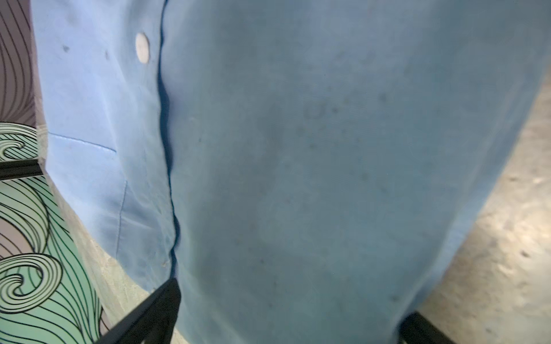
Question: How far does the TCP still need to travel forward to reach the level of the blue cloth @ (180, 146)?
(A) 37 millimeters
(B) 73 millimeters
(C) 18 millimeters
Answer: (A)

Question: Calculate the gripper-frame translation, excluding approach, that aligns the gripper with the pale button.
(A) right by 60 millimeters and down by 99 millimeters
(B) right by 60 millimeters and up by 99 millimeters
(C) left by 60 millimeters and down by 99 millimeters
(D) left by 60 millimeters and up by 99 millimeters
Answer: (D)

Question: how much do we translate the arm in the plane perpendicular to the gripper's axis to target the blue cloth
(A) left by 46 millimeters and down by 55 millimeters
(B) left by 46 millimeters and up by 55 millimeters
(C) right by 46 millimeters and down by 55 millimeters
(D) right by 46 millimeters and up by 55 millimeters
Answer: (B)

Question: Quick one: depth of the pale button?
(A) 91 millimeters
(B) 180 millimeters
Answer: (A)

